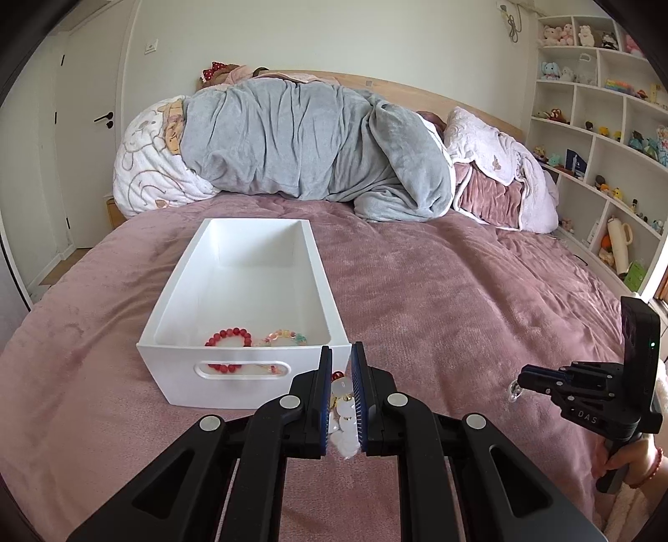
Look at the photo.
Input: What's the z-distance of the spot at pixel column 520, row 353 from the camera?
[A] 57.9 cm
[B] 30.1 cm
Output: B
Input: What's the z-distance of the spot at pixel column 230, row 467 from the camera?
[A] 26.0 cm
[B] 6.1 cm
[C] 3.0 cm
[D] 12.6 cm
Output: B
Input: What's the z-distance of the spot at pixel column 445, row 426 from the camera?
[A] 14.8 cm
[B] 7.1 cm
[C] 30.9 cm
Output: B
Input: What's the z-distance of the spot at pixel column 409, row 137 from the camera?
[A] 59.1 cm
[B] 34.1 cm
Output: A
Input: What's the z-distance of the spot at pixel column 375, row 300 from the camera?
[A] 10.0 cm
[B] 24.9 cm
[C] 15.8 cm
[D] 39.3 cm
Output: D
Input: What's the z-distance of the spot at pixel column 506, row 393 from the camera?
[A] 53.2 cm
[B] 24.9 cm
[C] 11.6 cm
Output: B
